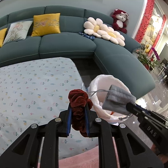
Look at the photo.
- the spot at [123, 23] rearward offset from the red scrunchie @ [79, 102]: 117.8 cm.
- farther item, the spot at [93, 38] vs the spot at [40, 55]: The spot at [93, 38].
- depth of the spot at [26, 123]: 21.4 cm.
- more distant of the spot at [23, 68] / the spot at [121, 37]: The spot at [121, 37].
